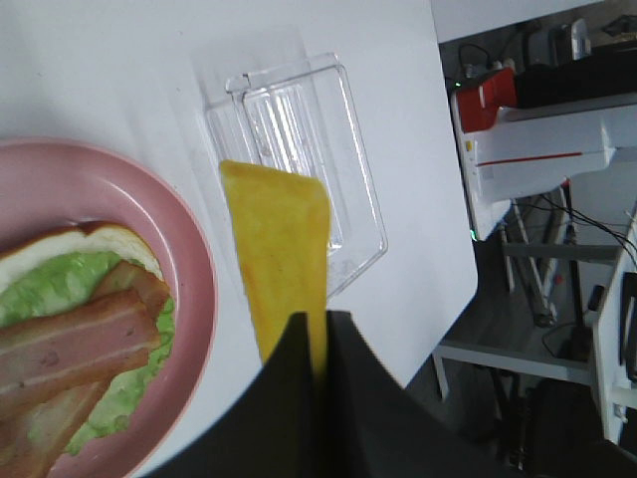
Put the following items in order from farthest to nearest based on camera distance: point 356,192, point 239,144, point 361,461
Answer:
point 356,192 → point 239,144 → point 361,461

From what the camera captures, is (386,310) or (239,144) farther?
(386,310)

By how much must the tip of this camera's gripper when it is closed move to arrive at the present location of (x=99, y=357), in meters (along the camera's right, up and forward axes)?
(-0.124, -0.048, 0.161)

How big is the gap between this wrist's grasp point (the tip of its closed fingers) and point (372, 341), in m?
0.459

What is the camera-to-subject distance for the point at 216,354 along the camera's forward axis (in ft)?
1.273

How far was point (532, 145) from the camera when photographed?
177.0cm

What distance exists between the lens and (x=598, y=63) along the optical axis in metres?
1.839

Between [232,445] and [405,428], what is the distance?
0.080ft

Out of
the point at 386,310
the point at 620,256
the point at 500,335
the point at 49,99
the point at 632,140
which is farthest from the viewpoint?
the point at 500,335

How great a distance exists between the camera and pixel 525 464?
2146mm

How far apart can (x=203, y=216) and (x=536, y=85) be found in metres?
1.973

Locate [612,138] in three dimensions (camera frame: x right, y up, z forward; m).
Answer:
(0.982, 0.259, 1.646)

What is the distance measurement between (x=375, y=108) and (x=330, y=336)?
50.0cm

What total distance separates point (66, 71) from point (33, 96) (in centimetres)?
2.7

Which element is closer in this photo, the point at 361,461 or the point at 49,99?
the point at 361,461

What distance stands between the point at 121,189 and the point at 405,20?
1.509ft

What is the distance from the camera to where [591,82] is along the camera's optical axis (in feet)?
5.816

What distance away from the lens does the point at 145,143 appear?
0.347m

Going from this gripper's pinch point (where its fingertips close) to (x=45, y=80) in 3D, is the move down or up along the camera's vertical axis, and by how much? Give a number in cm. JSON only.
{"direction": "up", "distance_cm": 11.4}

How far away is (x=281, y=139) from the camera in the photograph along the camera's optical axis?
0.449 metres

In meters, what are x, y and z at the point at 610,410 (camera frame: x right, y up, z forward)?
(1.027, -0.677, 1.730)

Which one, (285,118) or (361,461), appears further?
(285,118)

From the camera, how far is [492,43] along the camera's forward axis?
2.883 metres

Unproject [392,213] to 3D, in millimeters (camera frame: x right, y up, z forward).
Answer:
(93, 4, 599)

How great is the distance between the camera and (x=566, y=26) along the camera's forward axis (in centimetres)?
314.2

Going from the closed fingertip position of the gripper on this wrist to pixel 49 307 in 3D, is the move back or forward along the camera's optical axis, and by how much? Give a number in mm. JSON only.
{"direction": "forward", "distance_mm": 144}

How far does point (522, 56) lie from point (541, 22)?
297 mm
